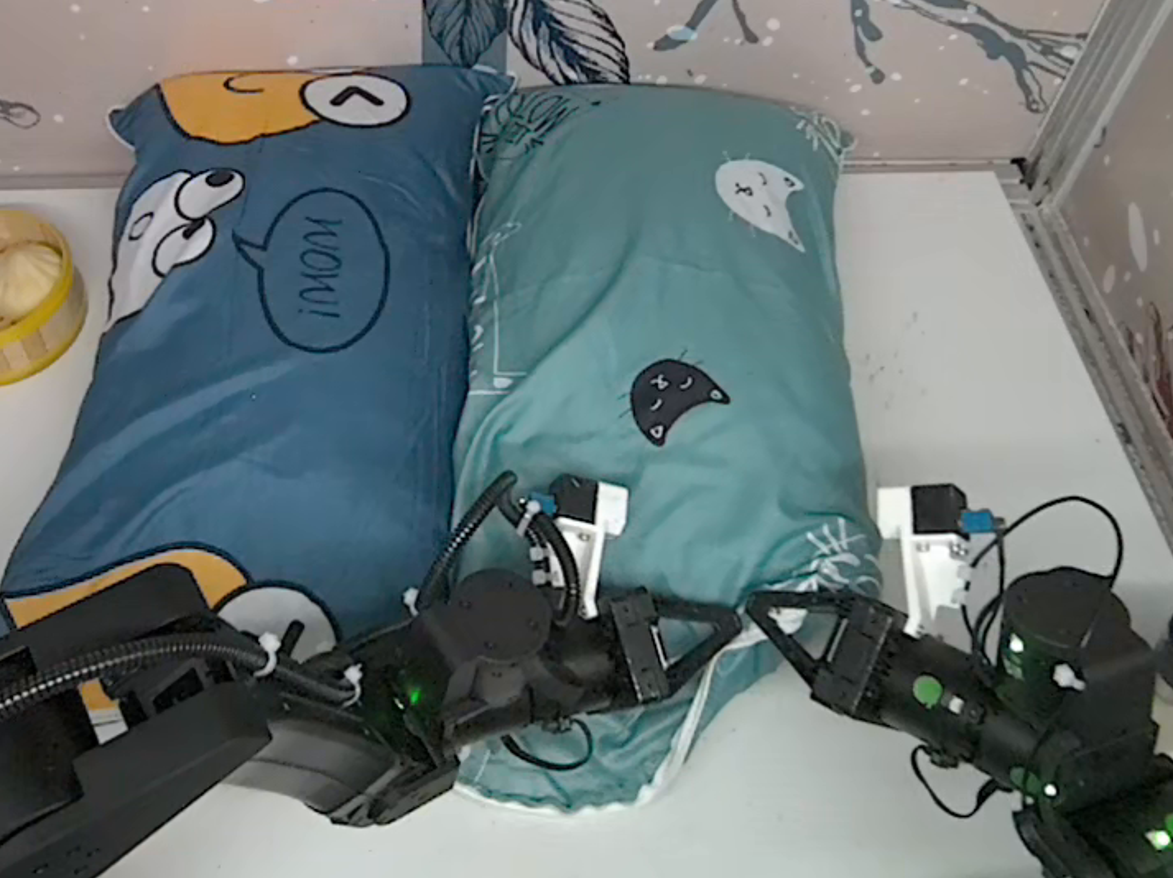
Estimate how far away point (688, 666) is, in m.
0.746
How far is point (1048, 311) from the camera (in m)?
1.132
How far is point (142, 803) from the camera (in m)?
0.468
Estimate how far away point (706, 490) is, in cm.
83.6
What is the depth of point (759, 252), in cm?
96.1
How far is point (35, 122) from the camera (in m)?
1.233
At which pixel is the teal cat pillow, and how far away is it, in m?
(658, 298), 0.910 m
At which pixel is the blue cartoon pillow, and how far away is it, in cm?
(264, 405), 89.2 cm
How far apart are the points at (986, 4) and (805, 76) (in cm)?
17.4
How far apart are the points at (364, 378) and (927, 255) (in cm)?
61.5
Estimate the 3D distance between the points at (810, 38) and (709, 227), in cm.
30.7
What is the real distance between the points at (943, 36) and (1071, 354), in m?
0.324
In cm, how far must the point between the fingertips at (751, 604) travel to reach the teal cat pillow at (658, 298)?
24.1
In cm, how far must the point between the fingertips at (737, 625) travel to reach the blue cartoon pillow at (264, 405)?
36.7
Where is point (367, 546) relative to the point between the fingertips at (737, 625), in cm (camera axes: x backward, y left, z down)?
-5.7, 24.3, -3.9
